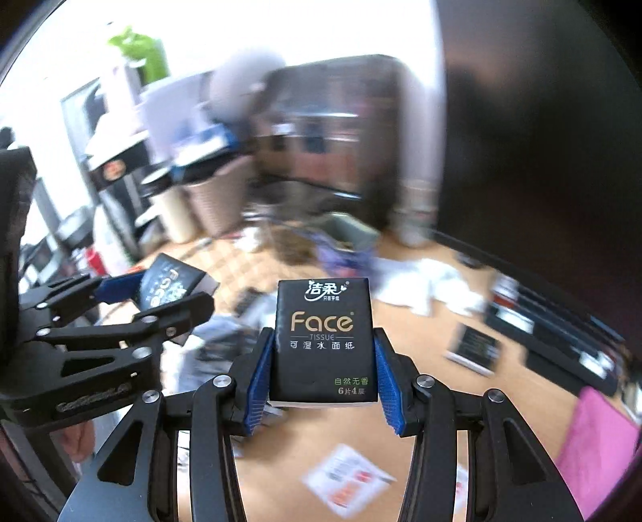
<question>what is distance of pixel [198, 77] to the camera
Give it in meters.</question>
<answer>Roughly 0.297 meters</answer>
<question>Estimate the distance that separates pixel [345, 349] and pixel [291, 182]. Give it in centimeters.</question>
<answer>Roughly 33.3 centimeters</answer>
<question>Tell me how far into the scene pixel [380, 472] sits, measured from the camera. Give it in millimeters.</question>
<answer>Roughly 176 millimeters</answer>
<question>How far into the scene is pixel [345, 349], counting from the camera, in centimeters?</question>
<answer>Roughly 10.3 centimeters</answer>
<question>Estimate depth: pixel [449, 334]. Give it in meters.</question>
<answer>Roughly 0.282 meters</answer>
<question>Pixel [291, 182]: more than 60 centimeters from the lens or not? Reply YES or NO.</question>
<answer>NO</answer>
